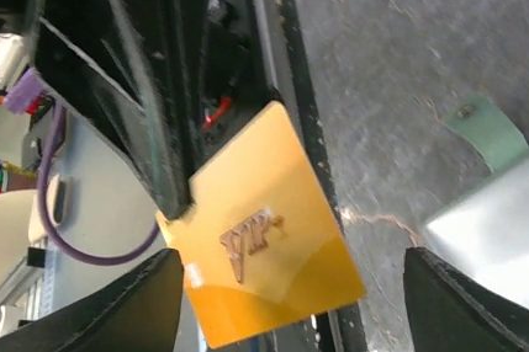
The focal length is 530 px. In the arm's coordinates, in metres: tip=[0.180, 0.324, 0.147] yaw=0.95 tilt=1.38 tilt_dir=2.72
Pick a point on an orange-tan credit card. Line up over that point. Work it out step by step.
Orange-tan credit card: at (258, 238)
Going straight down, the gripper lands at: (293, 257)
Error right in the picture: about -0.005 m
Error up in the picture: about 0.005 m
Picture right, in the arm's axes = (cos(yaw), sin(yaw)) = (cos(0.95), sin(0.95)) = (0.582, 0.813)
Picture up, in the arm's axes = (-sin(yaw), cos(yaw)) = (-0.813, 0.582)
Move = error right * picture right + error up * picture up = -0.005 * (0.582, 0.813) + 0.005 * (-0.813, 0.582) = (-0.007, -0.001) m
New position = tip + move = (0.180, 0.324) + (-0.007, -0.001) = (0.173, 0.323) m
Length of the move = sqrt((-0.007)^2 + (-0.001)^2) = 0.007 m
Lined up before the move (within 0.02 m)? 0.007 < 0.02, so yes
